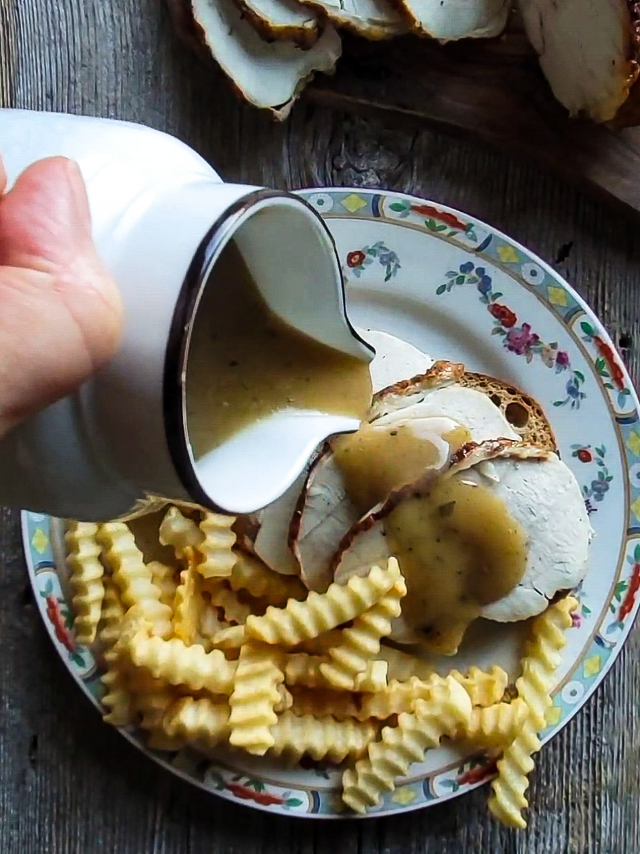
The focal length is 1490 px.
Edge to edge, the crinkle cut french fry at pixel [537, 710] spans 1.3 centimeters.
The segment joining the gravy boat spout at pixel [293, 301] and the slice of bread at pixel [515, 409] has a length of 13.5 centimeters.
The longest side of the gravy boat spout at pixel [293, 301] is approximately 9.9 centimeters.
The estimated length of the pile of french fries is 17.7 centimeters.
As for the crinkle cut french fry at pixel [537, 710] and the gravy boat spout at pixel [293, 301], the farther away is the crinkle cut french fry.
